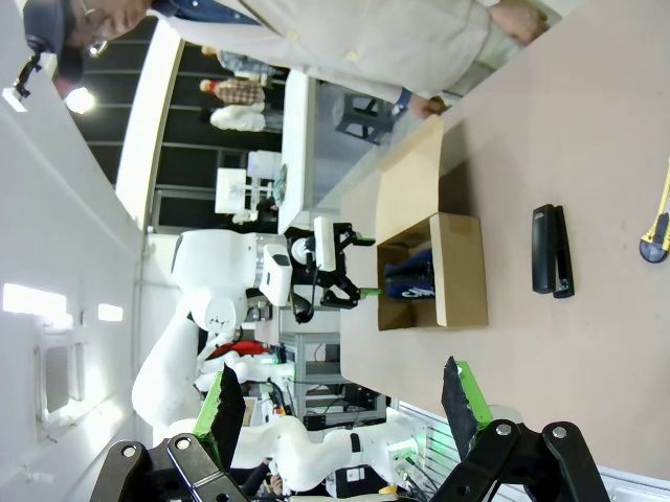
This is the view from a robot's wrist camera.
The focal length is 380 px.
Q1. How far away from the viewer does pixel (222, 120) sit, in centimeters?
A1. 544.1 centimeters

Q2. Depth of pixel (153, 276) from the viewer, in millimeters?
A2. 6028 millimeters

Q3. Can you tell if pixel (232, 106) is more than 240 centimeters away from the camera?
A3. Yes

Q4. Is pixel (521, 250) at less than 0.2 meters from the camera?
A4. No

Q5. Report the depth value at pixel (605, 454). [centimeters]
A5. 33.4 centimeters

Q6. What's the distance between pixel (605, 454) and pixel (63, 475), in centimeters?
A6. 329.3 centimeters

